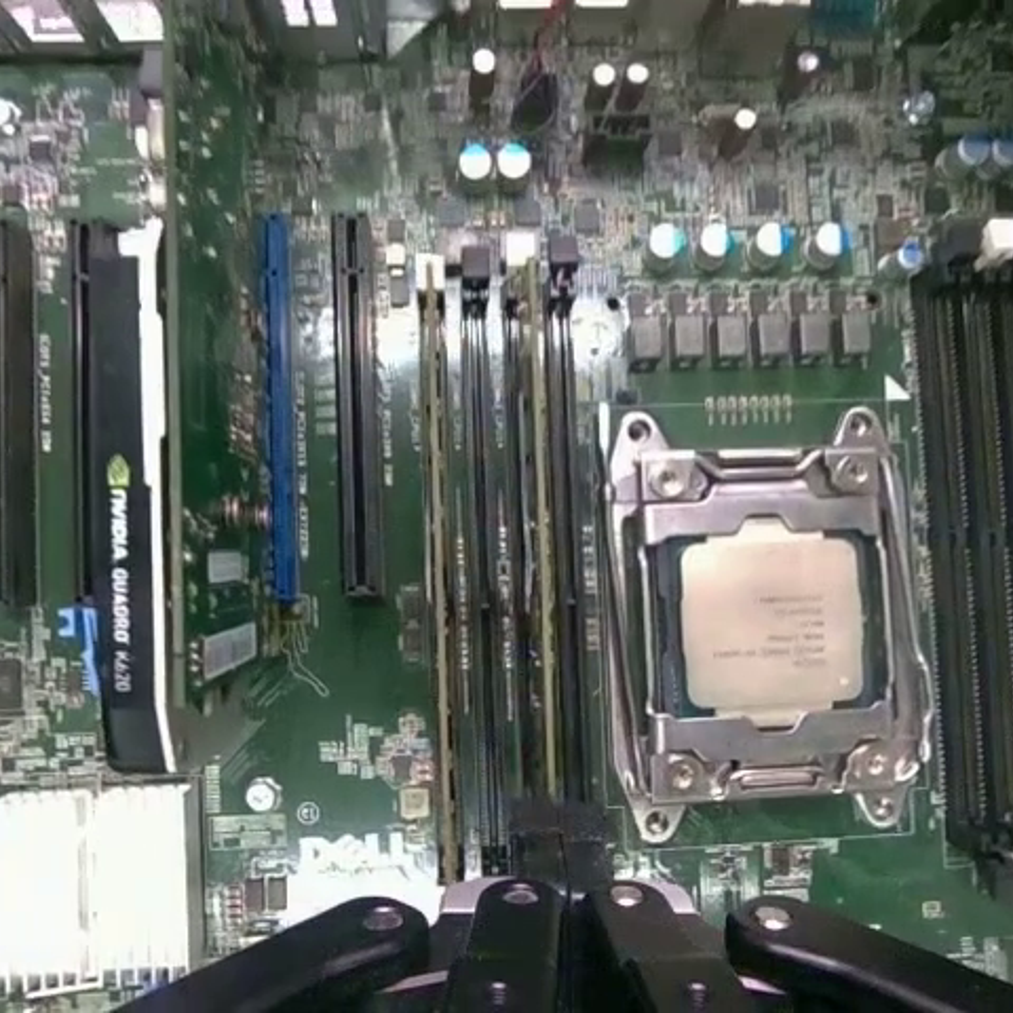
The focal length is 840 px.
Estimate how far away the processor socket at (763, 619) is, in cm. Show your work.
Real span ≈ 8.3 cm
Edges: (753, 449), (775, 797)
Apparent span = √((775 - 753)² + (797 - 449)²) = 349 px
Distance = focal length × real span / apparent span = 840 × 8.3 / 349 = 20.0 cm
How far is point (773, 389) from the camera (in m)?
0.21
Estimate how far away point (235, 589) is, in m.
0.16
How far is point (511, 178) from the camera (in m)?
0.20
